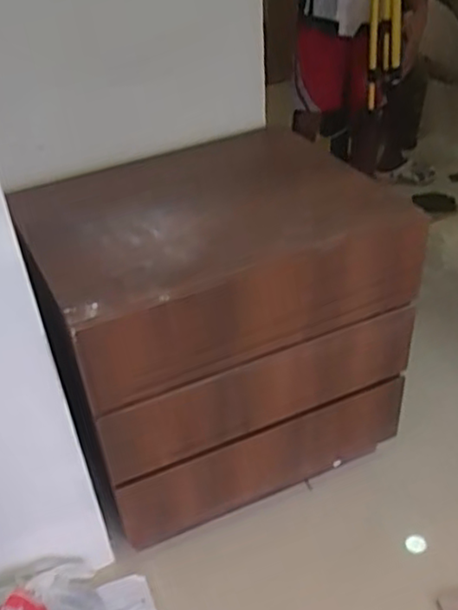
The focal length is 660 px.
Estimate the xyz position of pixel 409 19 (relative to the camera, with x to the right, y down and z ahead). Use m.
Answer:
(0.559, -0.875, 2.172)

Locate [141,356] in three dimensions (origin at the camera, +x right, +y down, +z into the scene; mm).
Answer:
(-159, 96, 1188)

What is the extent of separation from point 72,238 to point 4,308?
11.40 inches

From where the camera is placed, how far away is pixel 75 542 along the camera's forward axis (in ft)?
4.786

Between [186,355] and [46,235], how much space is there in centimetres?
42.0

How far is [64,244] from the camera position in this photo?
4.437ft

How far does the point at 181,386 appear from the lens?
4.169 ft

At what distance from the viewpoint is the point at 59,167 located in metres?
1.713

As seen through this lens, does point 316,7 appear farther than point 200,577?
Yes

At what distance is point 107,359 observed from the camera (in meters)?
1.158

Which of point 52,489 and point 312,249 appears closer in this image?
point 312,249

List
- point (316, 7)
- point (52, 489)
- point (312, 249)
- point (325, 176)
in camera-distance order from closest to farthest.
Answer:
point (312, 249)
point (52, 489)
point (325, 176)
point (316, 7)

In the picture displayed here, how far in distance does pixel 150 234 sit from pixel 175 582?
2.631 ft

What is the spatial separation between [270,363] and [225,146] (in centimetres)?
65.3

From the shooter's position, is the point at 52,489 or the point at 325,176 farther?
the point at 325,176

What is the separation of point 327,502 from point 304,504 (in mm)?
58

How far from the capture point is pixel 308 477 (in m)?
1.661

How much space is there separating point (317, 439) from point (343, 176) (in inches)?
23.70

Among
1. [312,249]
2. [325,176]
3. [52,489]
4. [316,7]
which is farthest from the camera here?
[316,7]

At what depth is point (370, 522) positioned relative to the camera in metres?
1.542

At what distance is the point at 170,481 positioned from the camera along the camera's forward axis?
1388 mm

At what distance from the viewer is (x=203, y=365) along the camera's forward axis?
1.294 meters

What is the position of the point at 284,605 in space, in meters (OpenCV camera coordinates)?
(0.123, 0.661, 1.389)
